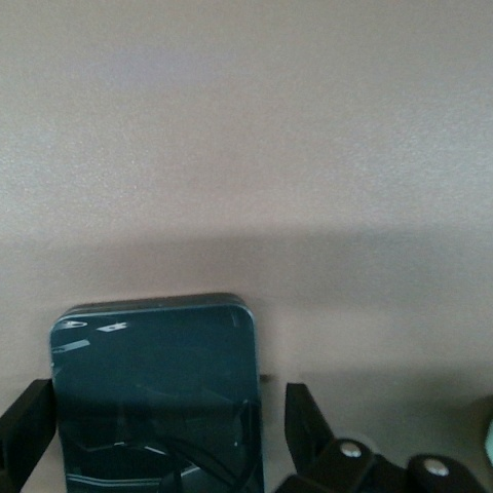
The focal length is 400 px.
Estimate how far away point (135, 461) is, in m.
0.14
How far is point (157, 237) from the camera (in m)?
0.15
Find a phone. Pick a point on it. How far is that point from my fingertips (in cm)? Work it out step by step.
Where the fingertips would meet: at (173, 392), depth ≈ 16.4 cm
Phone: at (157, 375), depth ≈ 13.9 cm
Ahead = object depth - fingertip depth = 13.9 - 16.4 = -2.5 cm
Right of the fingertips ≈ -0.4 cm
Down from the fingertips ≈ -1.5 cm
Straight-line distance = √(ahead² + right² + down²) = √((-2.5)² + (-0.4)² + (-1.5)²) = 2.9 cm
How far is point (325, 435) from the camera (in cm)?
11.4
